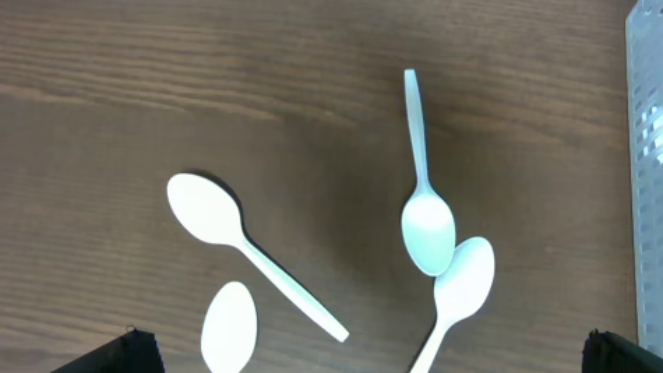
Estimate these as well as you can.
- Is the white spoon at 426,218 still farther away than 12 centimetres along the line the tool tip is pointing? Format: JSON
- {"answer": true}
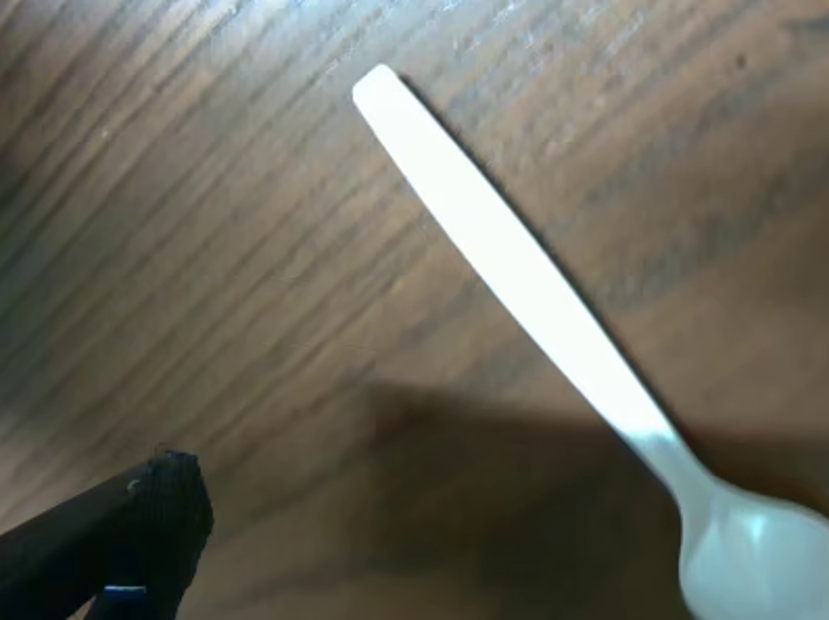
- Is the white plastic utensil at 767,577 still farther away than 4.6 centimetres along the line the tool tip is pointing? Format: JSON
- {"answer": false}
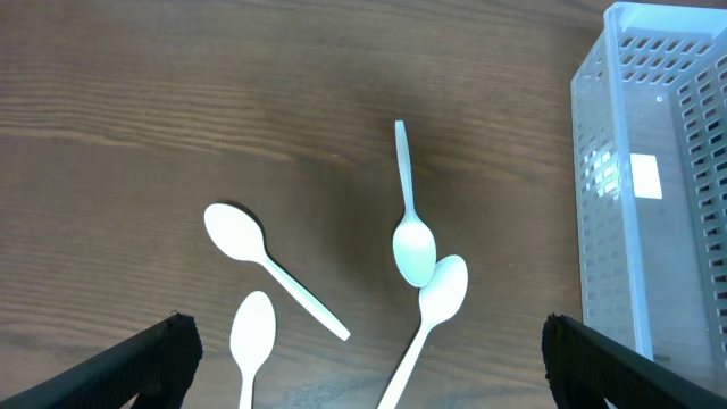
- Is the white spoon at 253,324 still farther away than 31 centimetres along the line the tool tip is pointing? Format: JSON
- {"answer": false}
